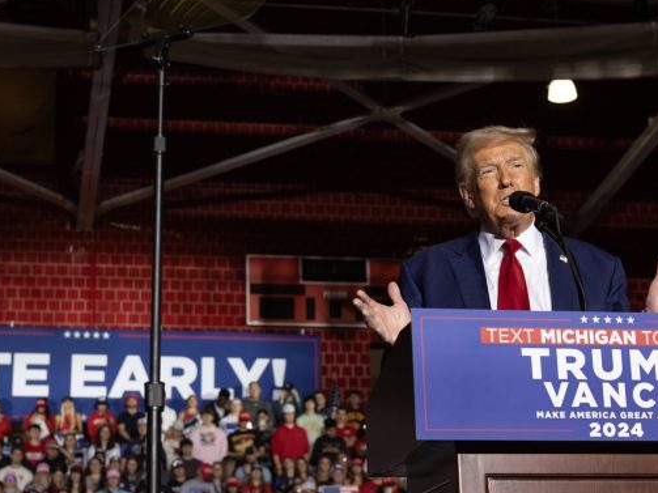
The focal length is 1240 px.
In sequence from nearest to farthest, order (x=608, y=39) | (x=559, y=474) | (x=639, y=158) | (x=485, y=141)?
(x=559, y=474) → (x=485, y=141) → (x=608, y=39) → (x=639, y=158)

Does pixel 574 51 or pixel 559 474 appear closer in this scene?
pixel 559 474

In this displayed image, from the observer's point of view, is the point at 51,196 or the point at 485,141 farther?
the point at 51,196

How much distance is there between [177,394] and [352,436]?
200 centimetres

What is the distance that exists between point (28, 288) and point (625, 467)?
39.1 feet

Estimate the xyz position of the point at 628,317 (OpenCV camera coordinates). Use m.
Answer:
(0.60, 0.14, 2.48)

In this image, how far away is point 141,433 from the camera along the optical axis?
12.4 m

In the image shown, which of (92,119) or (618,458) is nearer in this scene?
(618,458)

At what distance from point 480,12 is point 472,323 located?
897 centimetres

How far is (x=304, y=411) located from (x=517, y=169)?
10.1m

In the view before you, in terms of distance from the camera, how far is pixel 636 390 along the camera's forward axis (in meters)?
2.45

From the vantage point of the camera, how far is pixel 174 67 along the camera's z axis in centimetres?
1365

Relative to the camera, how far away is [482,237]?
3.32 metres

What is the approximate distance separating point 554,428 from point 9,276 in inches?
473

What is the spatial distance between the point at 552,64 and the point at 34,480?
597 cm

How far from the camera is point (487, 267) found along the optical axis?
3.23 meters

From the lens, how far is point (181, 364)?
13458 mm

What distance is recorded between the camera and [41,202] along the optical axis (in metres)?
14.0

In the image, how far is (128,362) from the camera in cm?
1335

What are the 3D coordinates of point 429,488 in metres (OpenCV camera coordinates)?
(0.22, 0.52, 2.69)

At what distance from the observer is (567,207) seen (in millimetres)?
15058

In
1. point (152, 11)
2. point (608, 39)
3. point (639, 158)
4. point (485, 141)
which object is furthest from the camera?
point (639, 158)

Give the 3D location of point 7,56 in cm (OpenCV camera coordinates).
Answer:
(-248, -146, 956)
